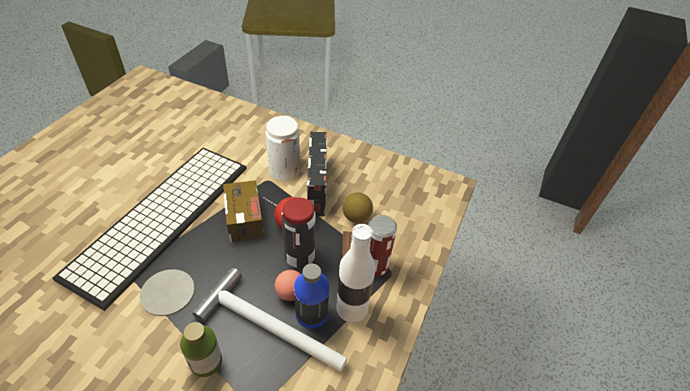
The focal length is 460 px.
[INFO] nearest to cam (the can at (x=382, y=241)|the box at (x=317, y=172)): the can
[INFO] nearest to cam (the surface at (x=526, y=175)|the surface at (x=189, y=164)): the surface at (x=189, y=164)
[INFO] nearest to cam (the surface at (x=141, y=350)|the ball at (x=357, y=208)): the surface at (x=141, y=350)
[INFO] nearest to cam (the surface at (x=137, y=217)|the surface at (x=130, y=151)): the surface at (x=137, y=217)
